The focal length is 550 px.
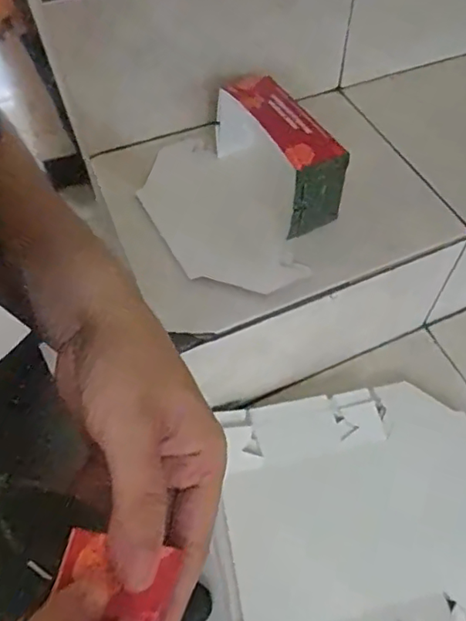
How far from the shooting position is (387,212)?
25.88 inches

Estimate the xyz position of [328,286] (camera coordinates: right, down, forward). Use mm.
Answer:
(109, -28, 614)

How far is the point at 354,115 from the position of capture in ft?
2.557

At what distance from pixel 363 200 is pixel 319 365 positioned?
25.2 centimetres

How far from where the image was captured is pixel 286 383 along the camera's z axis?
0.785 metres

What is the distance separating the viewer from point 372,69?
2.985 ft

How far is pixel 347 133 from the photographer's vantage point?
74.3cm

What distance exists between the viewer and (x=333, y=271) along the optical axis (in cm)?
62.1

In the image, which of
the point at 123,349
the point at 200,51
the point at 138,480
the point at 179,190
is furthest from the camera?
the point at 179,190

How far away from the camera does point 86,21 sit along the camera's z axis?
61.6cm

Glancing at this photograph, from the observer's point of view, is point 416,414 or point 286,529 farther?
point 416,414

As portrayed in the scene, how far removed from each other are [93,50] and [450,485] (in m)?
0.704

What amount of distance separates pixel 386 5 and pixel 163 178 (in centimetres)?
45.6

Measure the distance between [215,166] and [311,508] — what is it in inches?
17.92

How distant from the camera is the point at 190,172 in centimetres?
72.1

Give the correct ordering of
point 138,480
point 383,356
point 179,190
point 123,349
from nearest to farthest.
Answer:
point 138,480
point 123,349
point 179,190
point 383,356

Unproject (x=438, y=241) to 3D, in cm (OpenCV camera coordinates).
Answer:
(24.7, -8.3, 63.2)

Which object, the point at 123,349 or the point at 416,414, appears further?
the point at 416,414

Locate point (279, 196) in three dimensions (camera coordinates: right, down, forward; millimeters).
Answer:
(59, -144, 668)

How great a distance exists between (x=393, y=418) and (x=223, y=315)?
30.8 cm

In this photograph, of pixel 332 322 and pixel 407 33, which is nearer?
pixel 332 322

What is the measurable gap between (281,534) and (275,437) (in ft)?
0.362

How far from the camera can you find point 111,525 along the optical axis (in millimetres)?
230
